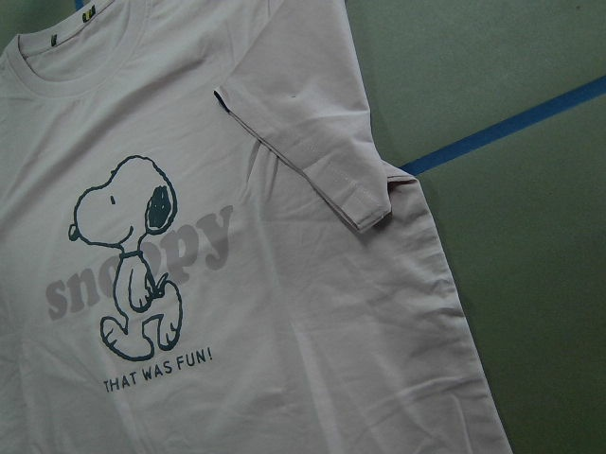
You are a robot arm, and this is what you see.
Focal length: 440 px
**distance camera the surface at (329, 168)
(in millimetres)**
311 millimetres

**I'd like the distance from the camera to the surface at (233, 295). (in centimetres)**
33.6 centimetres

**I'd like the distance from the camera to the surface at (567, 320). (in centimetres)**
25.4 centimetres

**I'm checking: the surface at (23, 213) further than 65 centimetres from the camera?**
no

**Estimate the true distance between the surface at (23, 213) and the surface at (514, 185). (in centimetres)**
43.9 centimetres

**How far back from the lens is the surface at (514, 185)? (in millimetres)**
272 millimetres

